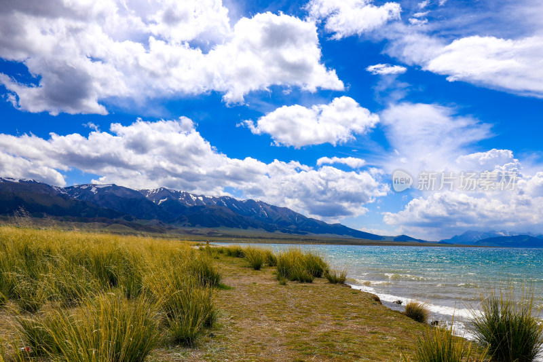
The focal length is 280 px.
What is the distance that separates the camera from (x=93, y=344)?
3139 millimetres

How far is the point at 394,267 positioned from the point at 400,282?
36.4ft

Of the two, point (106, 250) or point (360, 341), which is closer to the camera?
point (360, 341)

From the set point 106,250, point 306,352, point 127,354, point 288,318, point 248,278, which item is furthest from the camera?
point 248,278

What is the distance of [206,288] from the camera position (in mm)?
5512

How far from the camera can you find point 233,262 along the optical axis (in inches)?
710

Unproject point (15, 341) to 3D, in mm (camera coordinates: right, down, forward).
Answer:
(-2700, 1700, 2988)

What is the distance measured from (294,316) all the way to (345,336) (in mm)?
1570

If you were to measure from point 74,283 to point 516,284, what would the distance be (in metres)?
21.7

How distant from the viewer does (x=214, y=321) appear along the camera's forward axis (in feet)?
18.4

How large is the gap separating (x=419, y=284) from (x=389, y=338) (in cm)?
1233

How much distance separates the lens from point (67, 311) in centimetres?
408

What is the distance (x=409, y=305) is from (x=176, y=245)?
9.35 m

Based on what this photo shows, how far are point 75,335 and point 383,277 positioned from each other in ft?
64.1

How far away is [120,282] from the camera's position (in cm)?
607

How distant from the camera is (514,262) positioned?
145ft

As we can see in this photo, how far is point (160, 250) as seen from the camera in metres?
10.3

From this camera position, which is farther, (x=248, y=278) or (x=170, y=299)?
(x=248, y=278)

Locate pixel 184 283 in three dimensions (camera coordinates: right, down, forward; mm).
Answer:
(-1731, 2050, 5656)

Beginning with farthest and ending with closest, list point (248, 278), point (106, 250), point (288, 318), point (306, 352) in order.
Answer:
1. point (248, 278)
2. point (106, 250)
3. point (288, 318)
4. point (306, 352)

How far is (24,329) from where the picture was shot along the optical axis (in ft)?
12.5

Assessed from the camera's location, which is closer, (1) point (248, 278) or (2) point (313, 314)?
(2) point (313, 314)

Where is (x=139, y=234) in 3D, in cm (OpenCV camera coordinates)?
(-785, 319, 1681)
